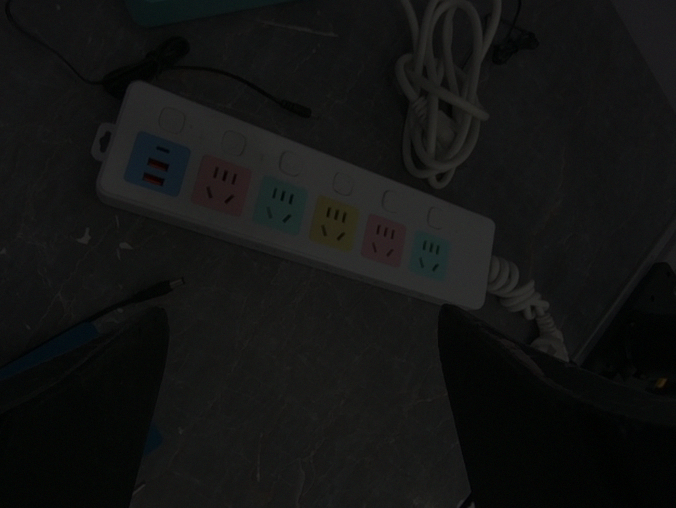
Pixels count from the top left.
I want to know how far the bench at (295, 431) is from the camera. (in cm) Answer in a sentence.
The z-distance from the camera to the bench at (295, 431) is 33.7 centimetres.
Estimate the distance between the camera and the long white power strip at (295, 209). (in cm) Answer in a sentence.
The distance between the lens and the long white power strip at (295, 209) is 32.3 centimetres.
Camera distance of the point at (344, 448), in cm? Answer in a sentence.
The range from the camera to the point at (344, 448) is 35.2 centimetres.
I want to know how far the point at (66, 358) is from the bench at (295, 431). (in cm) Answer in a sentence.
Taking depth into account, the point at (66, 358) and the bench at (295, 431) are 26.4 centimetres apart.
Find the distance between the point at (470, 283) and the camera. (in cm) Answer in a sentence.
The range from the camera to the point at (470, 283) is 38.2 centimetres.
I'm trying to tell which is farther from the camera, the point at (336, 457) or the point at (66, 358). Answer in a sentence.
Of the point at (336, 457) and the point at (66, 358), the camera is farther from the point at (336, 457).
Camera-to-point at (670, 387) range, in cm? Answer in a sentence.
The camera is separated from the point at (670, 387) by 46.8 centimetres.
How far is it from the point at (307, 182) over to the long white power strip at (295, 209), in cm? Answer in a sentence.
As the crow flies, the point at (307, 182) to the long white power strip at (295, 209) is 2.2 centimetres.
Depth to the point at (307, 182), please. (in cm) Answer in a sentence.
The point at (307, 182) sits 32.9 centimetres from the camera.
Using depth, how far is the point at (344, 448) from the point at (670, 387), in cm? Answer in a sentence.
A string stretched from the point at (344, 448) to the point at (670, 387) would measure 33.7 centimetres.
